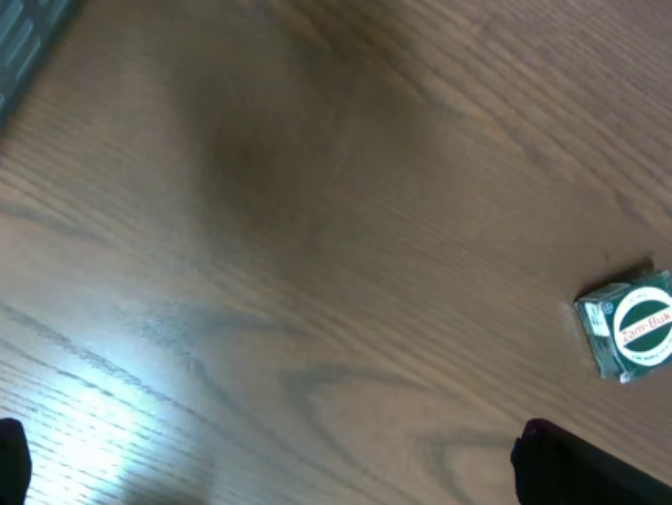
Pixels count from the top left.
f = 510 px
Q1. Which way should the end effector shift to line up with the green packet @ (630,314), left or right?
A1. right

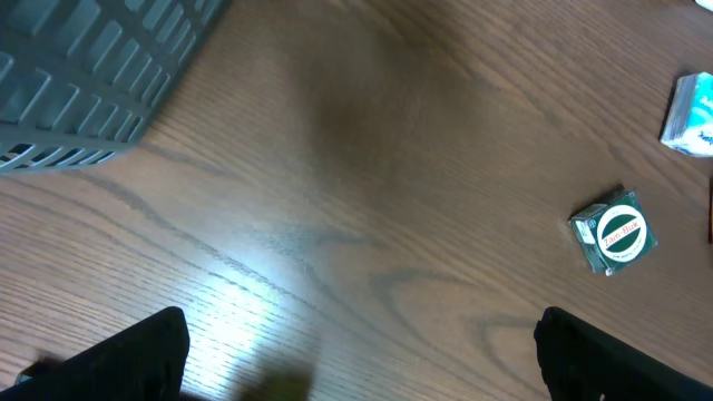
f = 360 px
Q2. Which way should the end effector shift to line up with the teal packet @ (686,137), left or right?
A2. right

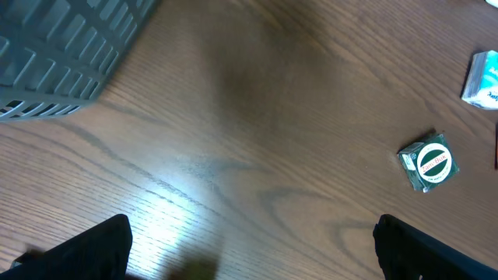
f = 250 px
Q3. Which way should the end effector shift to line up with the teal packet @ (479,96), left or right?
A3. right

